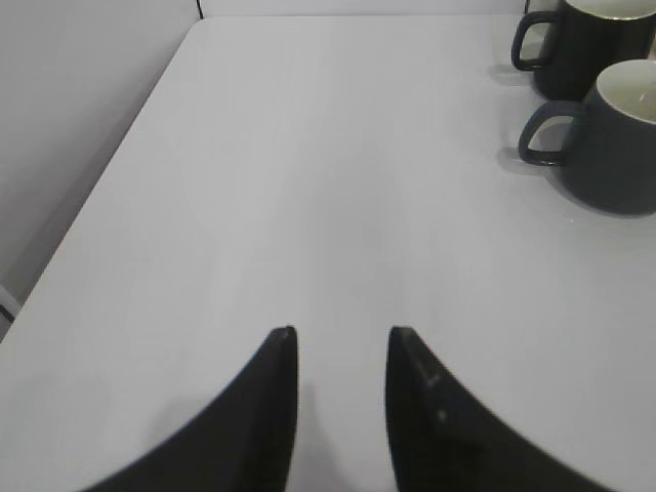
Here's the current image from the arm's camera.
What's the camera's distance to the gray cup @ (605, 138)? Reply in plain English. Answer: 34.6 cm.
Next, the distance between the gray cup @ (605, 138) and pixel (530, 433). Reply in plain English. Answer: Close to 20.2 cm.
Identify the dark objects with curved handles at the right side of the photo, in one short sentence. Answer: They are two mugs with pale interiors.
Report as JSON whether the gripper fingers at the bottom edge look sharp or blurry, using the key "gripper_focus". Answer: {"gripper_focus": "blurry"}
Quick one: depth of pixel (623, 400)? Reply in plain English. Answer: I'd say 28.6 cm.
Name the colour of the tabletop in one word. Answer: White
